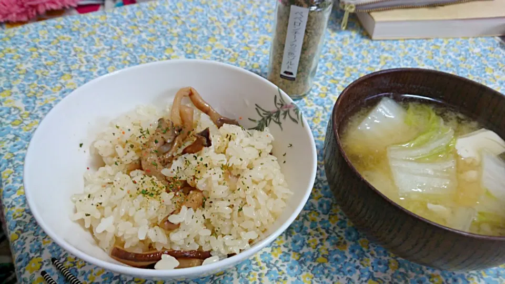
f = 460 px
How far away from the viewer does the cooked white rice located at x=202, y=170 sit? Reply in plain English.
9.4 inches.
What depth would a depth sensor at the camera report for the mushroom piece located at x=153, y=255? Reply in plain English.
Roughly 8.3 inches from the viewpoint.
Guess how far the spot at x=483, y=199 is from the lens. Reply in plain English.
9.2 inches from the camera.
Between the spot at x=483, y=199 and the mushroom piece located at x=153, y=255, how far is it? Reply in plain English.
roughly 6.5 inches
Say the depth of the spot at x=477, y=117. Reply in plain English.
10.5 inches.
Can you tell how far the spot at x=321, y=225 is from the camera? Reply in plain English.
10.1 inches from the camera.
